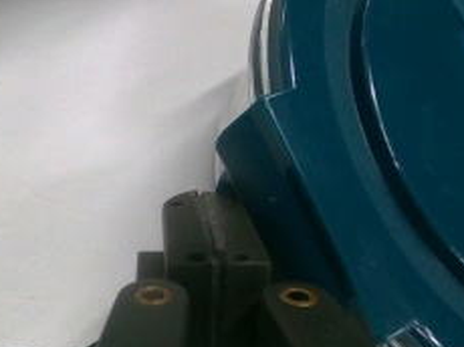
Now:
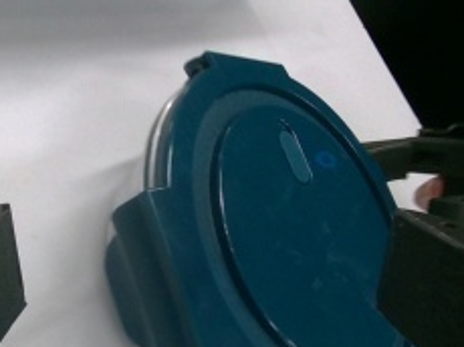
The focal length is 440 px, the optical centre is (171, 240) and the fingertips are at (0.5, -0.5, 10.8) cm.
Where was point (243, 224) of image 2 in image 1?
[409, 127]
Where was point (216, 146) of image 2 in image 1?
[355, 20]
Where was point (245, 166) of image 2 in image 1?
[402, 42]
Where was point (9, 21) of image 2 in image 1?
out of view
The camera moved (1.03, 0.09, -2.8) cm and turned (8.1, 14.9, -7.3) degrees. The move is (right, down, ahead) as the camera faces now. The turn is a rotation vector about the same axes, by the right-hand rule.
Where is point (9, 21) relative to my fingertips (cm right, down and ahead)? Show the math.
In image 1: out of view, so can't triangulate
Depth ≈ 19.8 cm
Right of the camera ≈ -7.4 cm
Down from the camera ≈ -10.0 cm
Offset = (right, down, depth) − fingertips = (-7.4, -10.0, 19.8) − (0.5, -0.5, 10.8) = (-7.9, -9.5, 9.0) cm
Is that point where the fingertips would close? no
